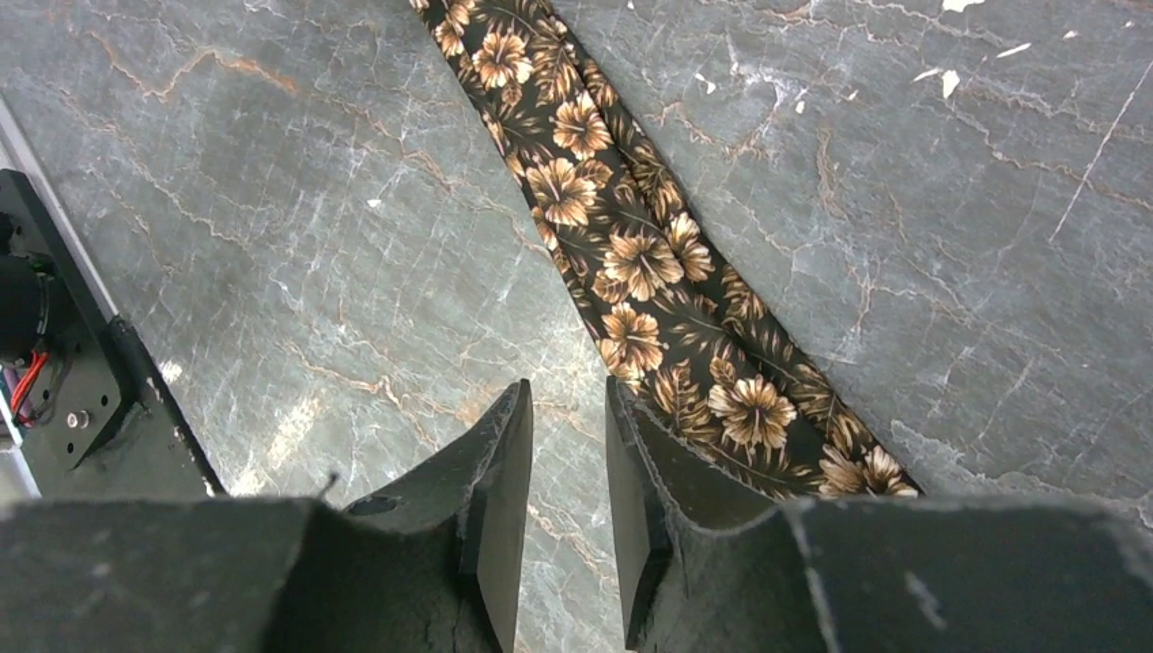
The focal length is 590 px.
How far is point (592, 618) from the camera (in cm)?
21.2
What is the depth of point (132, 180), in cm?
33.6
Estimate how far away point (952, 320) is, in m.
0.172
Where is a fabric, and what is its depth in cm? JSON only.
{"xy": [690, 339], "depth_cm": 18.9}
